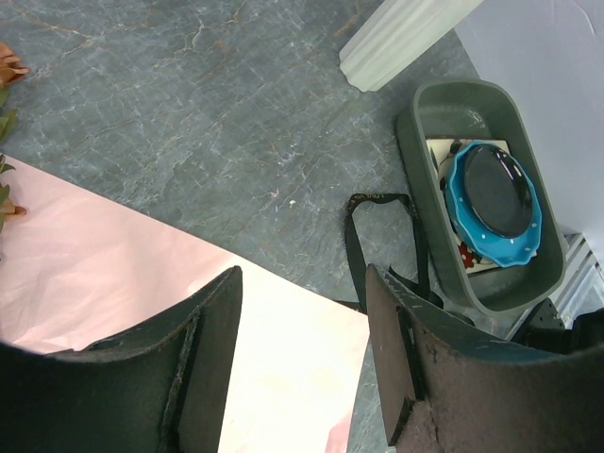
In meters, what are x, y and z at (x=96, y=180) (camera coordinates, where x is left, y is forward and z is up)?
(0.205, 0.358, 0.046)

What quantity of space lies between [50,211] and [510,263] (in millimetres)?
568

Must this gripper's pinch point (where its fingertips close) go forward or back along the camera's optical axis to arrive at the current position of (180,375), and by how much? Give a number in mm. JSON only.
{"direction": "back", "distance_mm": 71}

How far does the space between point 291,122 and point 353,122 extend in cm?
10.1

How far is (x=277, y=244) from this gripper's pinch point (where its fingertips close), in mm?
287

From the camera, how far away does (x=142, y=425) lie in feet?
0.210

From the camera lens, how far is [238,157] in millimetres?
433

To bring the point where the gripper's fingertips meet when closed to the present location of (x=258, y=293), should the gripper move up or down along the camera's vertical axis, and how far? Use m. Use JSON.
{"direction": "down", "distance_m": 0.054}

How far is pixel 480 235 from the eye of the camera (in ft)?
1.748

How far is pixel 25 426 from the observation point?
1.60 inches

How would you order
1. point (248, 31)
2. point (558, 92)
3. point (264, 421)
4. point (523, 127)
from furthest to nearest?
1. point (558, 92)
2. point (523, 127)
3. point (248, 31)
4. point (264, 421)

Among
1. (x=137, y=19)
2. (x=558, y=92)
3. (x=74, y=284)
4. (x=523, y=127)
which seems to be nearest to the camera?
(x=74, y=284)

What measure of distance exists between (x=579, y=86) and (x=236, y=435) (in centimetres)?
75.5

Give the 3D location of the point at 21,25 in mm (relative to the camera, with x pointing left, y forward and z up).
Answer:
(277, 354, 195)

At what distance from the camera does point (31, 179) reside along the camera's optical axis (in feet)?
1.090

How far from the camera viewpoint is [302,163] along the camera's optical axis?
18.62 inches

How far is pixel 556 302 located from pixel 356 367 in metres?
0.454

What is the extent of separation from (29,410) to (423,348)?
0.217 ft

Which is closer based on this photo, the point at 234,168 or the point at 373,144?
the point at 234,168

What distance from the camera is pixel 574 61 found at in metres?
0.622

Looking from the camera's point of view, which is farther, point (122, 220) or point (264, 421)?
point (264, 421)

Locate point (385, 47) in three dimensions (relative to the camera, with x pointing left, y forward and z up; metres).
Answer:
(-0.099, 0.466, 0.229)

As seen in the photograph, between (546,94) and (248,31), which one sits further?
(546,94)

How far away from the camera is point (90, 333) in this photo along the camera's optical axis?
329 millimetres

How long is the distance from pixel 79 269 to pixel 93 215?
52mm

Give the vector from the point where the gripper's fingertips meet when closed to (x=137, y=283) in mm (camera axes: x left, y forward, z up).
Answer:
(162, 205, -35)

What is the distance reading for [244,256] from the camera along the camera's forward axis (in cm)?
41.2
